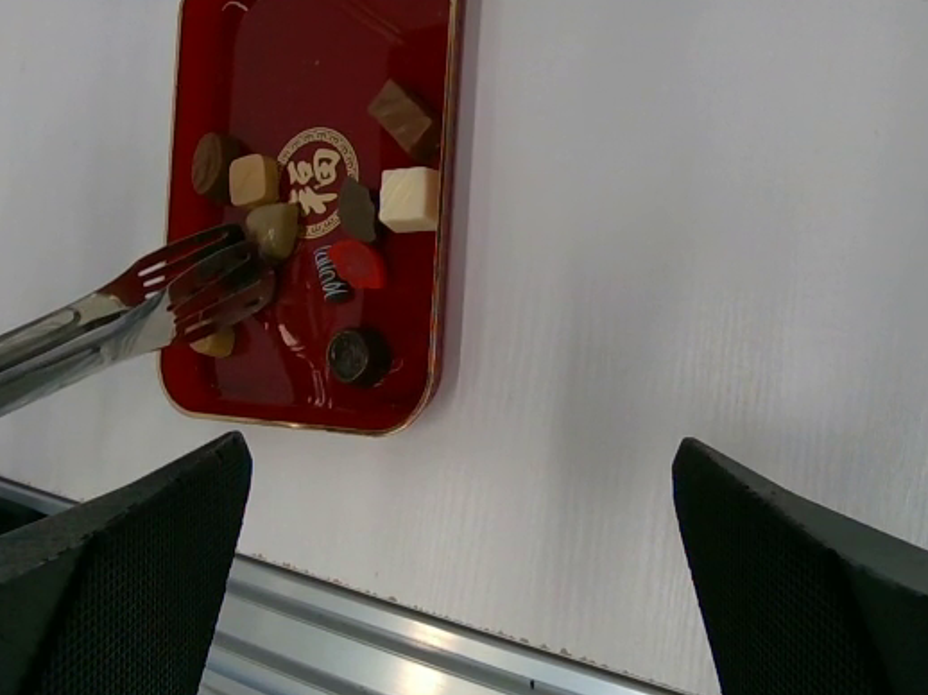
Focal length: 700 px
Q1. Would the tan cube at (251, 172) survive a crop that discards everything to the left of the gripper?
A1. No

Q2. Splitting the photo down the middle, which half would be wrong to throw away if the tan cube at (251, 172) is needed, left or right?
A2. Left

